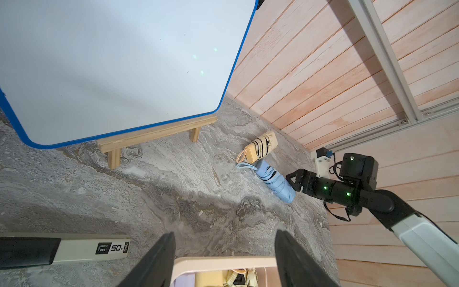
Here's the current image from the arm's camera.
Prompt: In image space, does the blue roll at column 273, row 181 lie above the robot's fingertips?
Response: yes

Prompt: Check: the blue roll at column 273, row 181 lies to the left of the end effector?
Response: no

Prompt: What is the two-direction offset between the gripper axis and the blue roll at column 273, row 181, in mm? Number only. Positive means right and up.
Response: 146, -218

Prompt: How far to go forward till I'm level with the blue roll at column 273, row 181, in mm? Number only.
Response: 327

